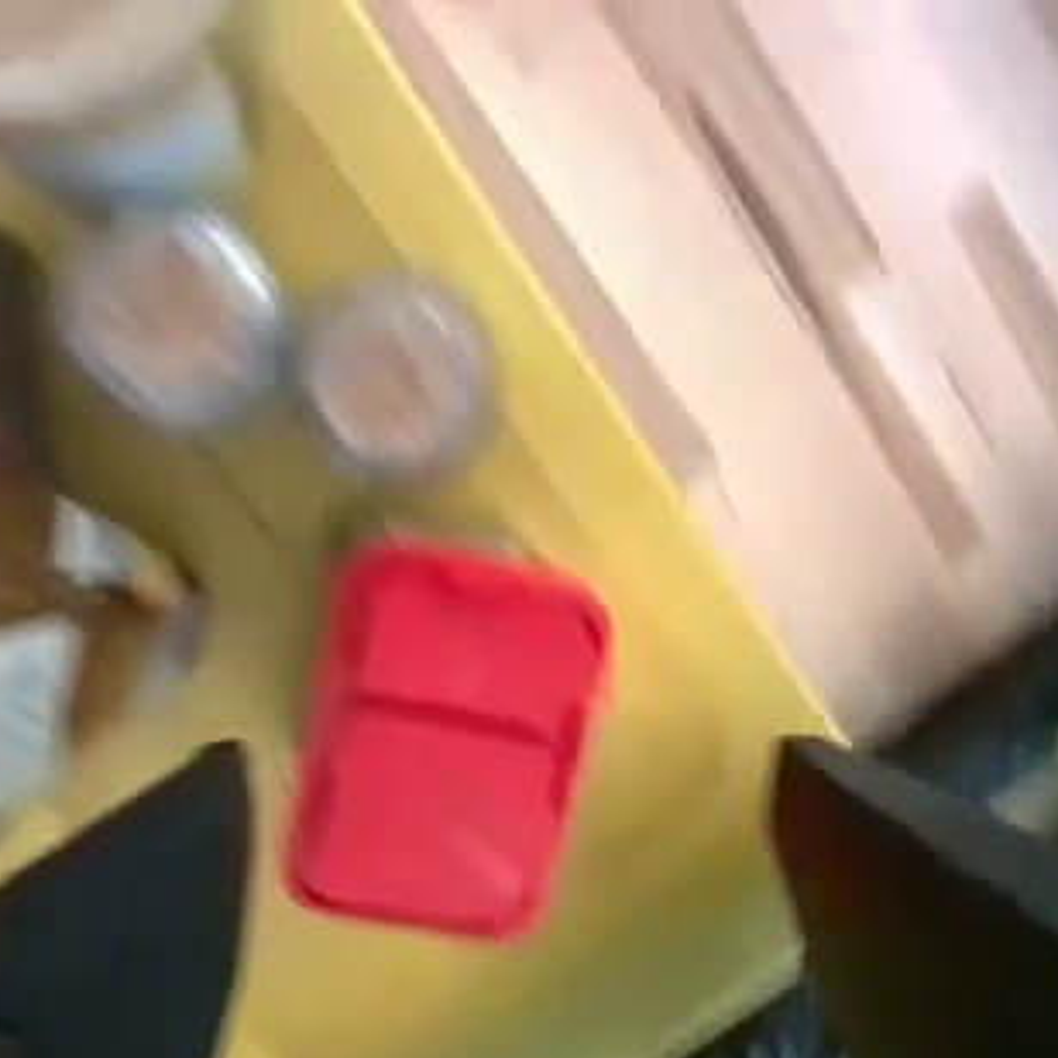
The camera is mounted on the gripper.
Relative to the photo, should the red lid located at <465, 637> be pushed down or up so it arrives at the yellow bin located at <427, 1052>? down
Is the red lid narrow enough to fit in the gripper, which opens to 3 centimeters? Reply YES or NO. NO
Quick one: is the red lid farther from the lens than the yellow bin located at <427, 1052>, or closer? closer
